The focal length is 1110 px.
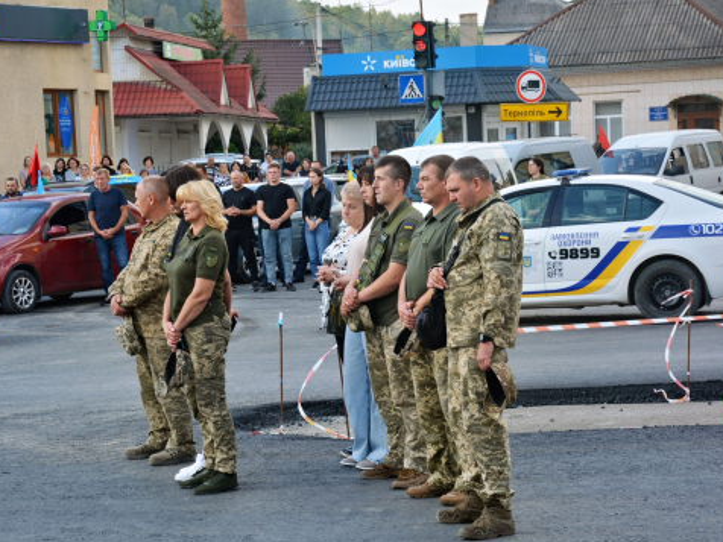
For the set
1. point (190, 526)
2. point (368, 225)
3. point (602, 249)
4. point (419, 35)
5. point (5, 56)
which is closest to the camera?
point (190, 526)

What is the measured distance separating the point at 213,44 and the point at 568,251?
6106 cm

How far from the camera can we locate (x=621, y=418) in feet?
28.1

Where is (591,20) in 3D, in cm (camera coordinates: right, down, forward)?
(1063, -1157, 5111)

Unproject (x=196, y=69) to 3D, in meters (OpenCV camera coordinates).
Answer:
(-7.92, -9.71, 53.32)

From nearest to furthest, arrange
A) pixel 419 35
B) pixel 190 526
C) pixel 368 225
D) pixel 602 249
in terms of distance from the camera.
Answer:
pixel 190 526 < pixel 368 225 < pixel 602 249 < pixel 419 35

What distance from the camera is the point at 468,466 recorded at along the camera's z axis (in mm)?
5727

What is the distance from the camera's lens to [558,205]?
12983 millimetres

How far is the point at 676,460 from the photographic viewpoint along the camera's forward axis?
6.82 meters

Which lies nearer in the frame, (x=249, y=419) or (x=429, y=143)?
(x=249, y=419)

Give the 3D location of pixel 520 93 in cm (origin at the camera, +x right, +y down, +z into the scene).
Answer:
(302, -339, 2108)

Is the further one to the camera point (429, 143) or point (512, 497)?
point (429, 143)

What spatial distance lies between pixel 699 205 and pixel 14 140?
73.0 feet

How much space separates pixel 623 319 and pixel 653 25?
129 ft

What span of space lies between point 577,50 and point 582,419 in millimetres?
43615

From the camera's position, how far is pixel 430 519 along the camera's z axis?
5836mm

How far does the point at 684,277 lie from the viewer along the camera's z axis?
40.9ft

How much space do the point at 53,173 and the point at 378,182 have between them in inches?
895

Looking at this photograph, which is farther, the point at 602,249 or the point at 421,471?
the point at 602,249

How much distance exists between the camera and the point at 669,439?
7.41 metres

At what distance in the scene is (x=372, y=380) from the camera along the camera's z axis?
6.78 metres

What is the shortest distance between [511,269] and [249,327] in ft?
29.8

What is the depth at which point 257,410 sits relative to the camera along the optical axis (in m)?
9.11
